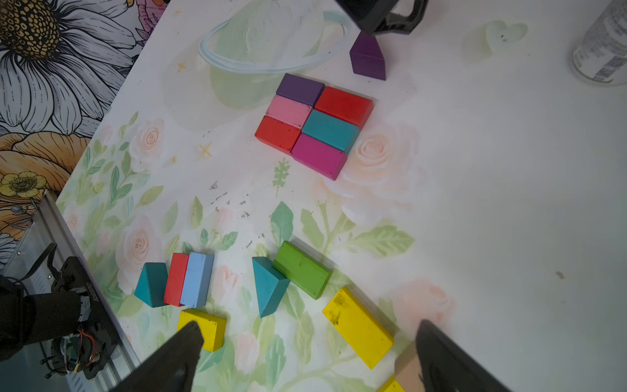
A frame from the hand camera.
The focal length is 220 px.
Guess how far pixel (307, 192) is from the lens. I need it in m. 0.258 meters
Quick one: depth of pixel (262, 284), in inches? 8.8 inches
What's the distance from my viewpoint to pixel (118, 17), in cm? 43.8 centimeters
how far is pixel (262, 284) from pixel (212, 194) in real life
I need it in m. 0.152 meters
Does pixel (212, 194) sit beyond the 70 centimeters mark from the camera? no
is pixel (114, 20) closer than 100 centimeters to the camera yes
